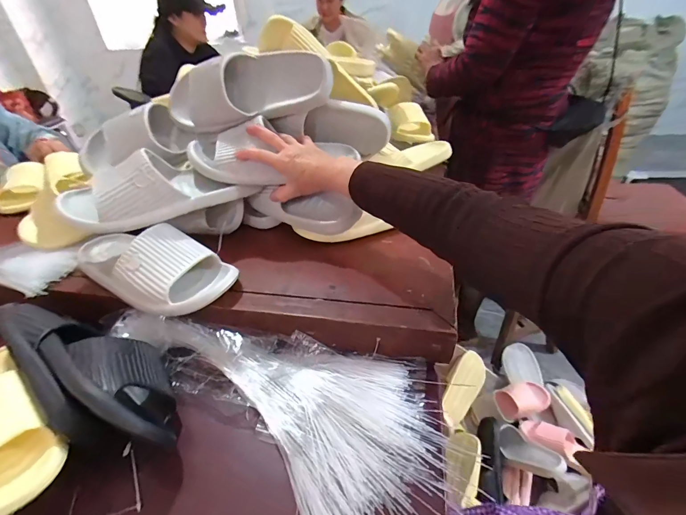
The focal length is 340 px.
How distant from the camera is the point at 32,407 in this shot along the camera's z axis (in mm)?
354

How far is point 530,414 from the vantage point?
41.63 inches

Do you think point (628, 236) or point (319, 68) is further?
point (319, 68)

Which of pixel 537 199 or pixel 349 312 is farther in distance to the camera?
pixel 537 199

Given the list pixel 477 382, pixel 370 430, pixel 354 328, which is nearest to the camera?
pixel 370 430

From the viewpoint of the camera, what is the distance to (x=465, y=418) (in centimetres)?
111.3

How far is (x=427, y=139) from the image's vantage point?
30.23 inches

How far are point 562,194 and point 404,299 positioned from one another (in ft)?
4.201

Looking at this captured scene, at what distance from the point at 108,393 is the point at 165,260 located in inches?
7.38

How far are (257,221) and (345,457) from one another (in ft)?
1.342

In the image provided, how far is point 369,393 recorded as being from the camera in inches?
16.41

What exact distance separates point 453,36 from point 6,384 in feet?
6.102

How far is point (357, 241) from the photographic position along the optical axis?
570mm

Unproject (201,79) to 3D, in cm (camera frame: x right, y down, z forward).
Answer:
(-23.4, -29.4, 56.1)

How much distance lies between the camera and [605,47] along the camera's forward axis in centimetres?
134.3

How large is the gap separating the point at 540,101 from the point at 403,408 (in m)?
0.899

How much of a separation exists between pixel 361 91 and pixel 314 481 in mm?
610

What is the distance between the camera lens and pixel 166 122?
59.5cm

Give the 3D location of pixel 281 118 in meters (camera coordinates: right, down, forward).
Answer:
(-0.106, -0.241, 0.589)

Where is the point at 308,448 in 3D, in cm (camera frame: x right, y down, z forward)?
(-3.7, 20.8, 36.9)

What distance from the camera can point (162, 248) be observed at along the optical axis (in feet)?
1.561

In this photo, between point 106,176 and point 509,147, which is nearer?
point 106,176

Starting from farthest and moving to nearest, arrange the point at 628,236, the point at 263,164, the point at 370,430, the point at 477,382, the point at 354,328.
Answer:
1. the point at 477,382
2. the point at 263,164
3. the point at 354,328
4. the point at 370,430
5. the point at 628,236
